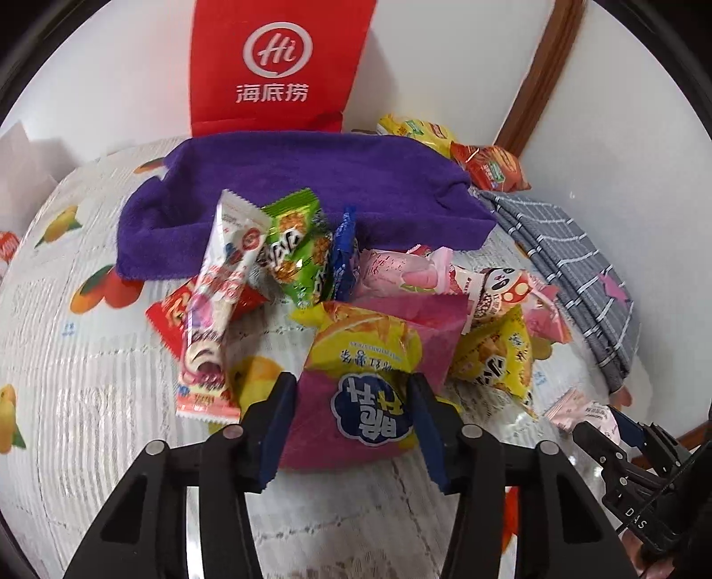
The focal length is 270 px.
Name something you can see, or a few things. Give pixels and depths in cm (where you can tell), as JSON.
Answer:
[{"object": "long white packet", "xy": [214, 312], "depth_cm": 12.4}, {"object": "purple towel", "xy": [311, 163], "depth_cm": 31.1}, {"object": "green packet", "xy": [296, 254], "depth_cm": 15.7}, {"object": "red packet", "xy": [171, 312], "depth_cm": 14.2}, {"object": "blue packet", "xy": [345, 254], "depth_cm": 15.4}, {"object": "red paper bag", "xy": [276, 63]}]

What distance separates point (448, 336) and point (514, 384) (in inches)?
2.50

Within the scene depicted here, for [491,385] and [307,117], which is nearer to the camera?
[491,385]

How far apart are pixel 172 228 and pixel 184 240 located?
14 mm

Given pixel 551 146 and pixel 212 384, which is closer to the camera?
pixel 212 384

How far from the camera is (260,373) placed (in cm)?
15.2

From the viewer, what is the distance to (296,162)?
1.012ft

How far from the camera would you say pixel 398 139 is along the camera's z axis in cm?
35.5

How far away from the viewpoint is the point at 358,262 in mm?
189

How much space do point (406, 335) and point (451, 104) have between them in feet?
1.98

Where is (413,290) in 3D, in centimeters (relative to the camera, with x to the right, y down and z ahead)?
(4.1, -1.3, 17.8)

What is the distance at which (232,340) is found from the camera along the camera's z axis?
0.529 feet

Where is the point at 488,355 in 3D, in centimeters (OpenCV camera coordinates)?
(8.2, 2.7, 14.7)

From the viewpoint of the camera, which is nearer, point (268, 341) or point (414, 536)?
point (414, 536)

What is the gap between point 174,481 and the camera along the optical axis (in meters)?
0.06

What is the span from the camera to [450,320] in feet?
0.44

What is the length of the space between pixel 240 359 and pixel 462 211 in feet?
0.89

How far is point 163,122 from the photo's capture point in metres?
0.30
